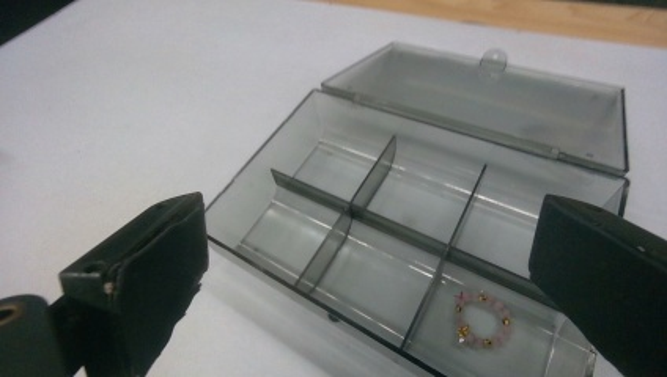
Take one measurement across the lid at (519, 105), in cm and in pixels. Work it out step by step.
True span ≈ 20.7 cm
Opposite edges: (354, 63), (625, 133)
Span in pixels = √((625 − 354)² + (133 − 63)²) = 280 px
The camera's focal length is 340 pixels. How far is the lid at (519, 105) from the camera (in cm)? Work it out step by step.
Distance from the camera = focal length × true span / span in pixels = 340 × 20.7 / 280 = 25.1 cm
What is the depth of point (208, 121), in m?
0.30
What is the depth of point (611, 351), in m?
0.07
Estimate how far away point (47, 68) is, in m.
0.40
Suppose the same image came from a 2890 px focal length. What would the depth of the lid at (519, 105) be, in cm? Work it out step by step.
Distance from the camera = focal length × true span / span in pixels = 2890 × 20.7 / 280 = 213.7 cm
